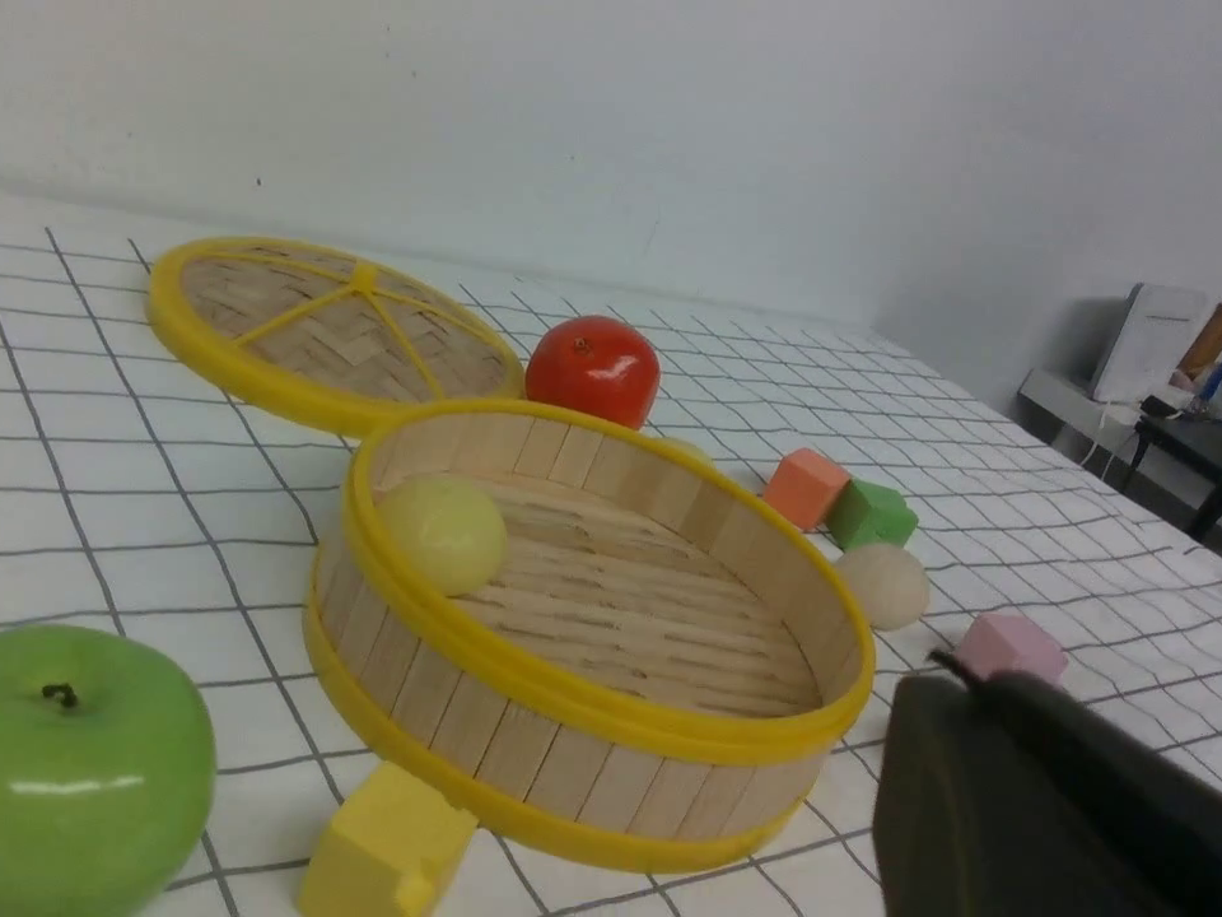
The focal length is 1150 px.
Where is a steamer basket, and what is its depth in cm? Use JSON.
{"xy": [521, 679], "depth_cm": 36.2}
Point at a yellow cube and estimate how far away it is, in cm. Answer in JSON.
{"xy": [396, 836], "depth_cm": 32.4}
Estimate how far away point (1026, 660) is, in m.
0.57
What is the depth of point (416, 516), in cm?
42.9
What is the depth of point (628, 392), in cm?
64.7
